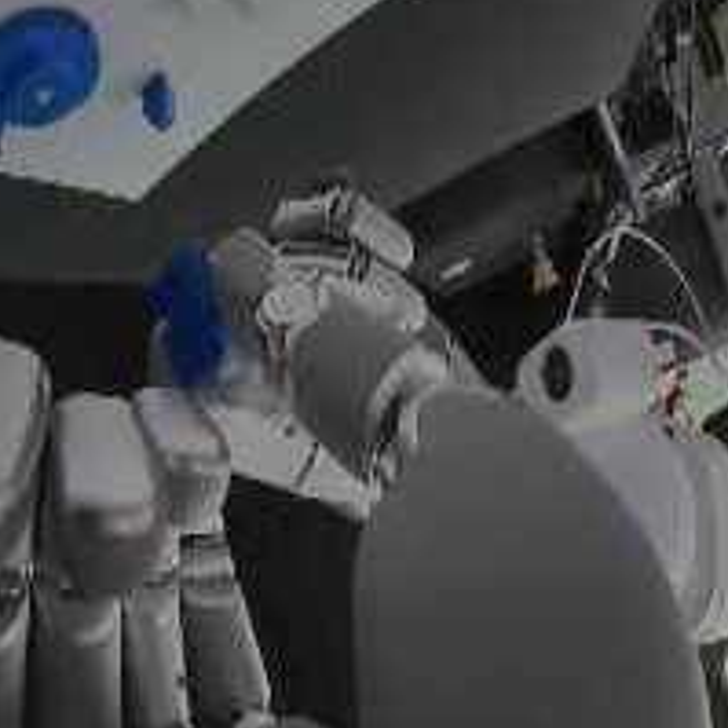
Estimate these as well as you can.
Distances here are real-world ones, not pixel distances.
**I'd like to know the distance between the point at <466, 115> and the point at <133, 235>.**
approx. 363mm

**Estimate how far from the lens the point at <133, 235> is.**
approx. 434mm

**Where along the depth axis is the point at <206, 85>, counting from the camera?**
approx. 284mm

